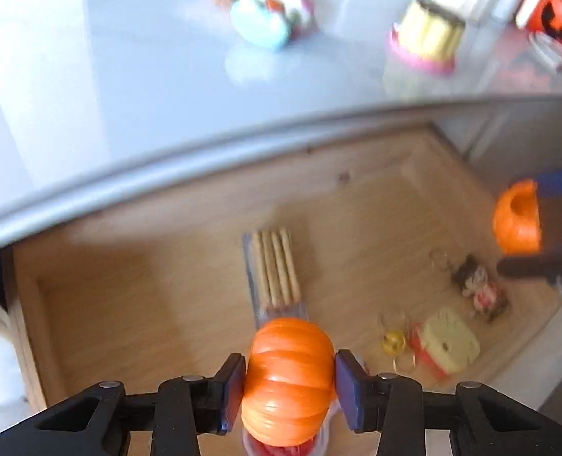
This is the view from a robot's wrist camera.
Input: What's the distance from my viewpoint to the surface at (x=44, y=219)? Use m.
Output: Approx. 0.112 m.
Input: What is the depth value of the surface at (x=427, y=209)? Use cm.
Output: Approx. 38.6 cm.
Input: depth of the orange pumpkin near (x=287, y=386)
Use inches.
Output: Approx. 4.7 in.
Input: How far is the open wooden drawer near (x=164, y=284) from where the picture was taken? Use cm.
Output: Approx. 28.1 cm.
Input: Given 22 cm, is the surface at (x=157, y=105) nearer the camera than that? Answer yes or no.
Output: Yes.
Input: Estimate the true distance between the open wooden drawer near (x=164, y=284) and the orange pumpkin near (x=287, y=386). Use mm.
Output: Approx. 186 mm.
